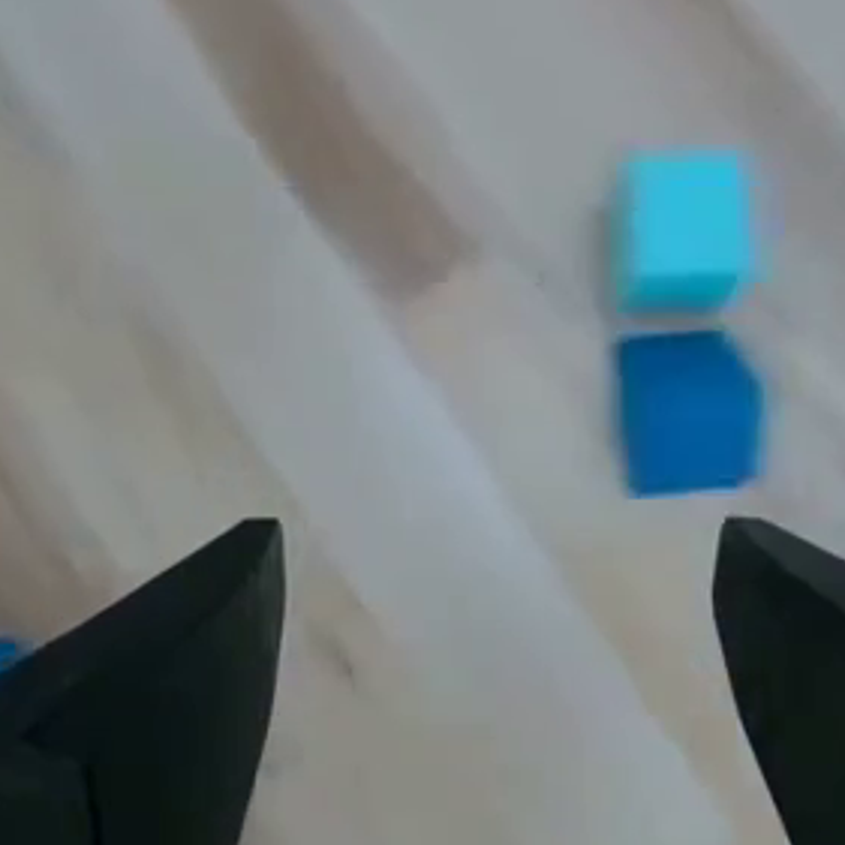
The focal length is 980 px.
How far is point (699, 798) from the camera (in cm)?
22.7
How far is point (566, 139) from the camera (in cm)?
26.1
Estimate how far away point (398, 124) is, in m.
0.262
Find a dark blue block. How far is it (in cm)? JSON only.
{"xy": [690, 386], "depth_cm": 24.3}
